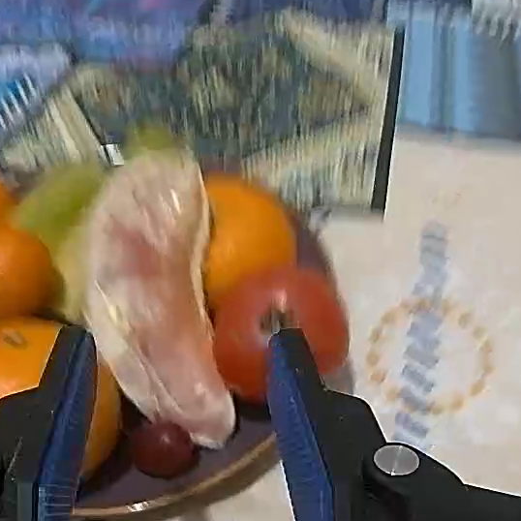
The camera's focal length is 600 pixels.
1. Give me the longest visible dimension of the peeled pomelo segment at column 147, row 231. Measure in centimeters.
9.8
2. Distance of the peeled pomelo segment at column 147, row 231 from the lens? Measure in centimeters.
22.1
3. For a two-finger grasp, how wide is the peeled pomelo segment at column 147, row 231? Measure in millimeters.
44
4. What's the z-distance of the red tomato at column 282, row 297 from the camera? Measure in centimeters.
19.3
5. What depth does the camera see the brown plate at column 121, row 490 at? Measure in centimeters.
19.1
